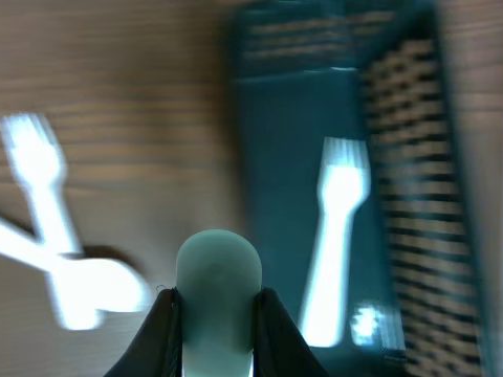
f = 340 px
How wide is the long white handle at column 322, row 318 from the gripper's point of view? Around 31 millimeters.
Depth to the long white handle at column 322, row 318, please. Around 264 millimeters.
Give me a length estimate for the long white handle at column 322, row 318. Around 105 millimeters.
